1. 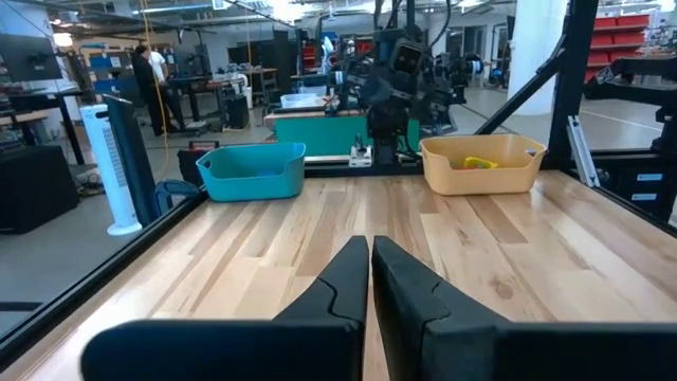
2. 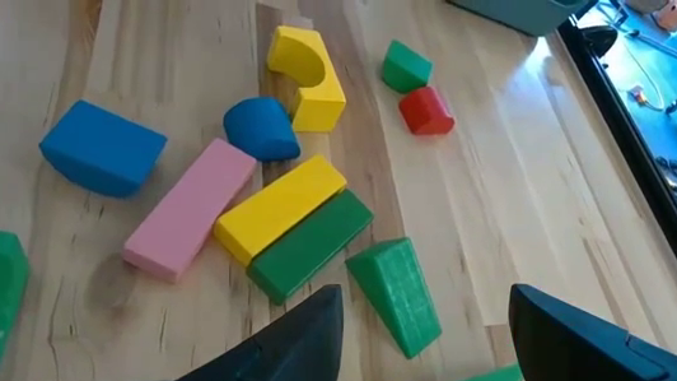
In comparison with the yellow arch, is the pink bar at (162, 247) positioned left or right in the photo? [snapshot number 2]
left

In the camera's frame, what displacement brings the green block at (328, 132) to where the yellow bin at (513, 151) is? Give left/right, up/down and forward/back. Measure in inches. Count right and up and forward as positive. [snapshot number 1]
16.1, -8.6, -40.1

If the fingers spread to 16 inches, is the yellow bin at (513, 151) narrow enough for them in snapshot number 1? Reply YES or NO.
YES

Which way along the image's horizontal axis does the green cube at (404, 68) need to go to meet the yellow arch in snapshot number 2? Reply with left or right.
left

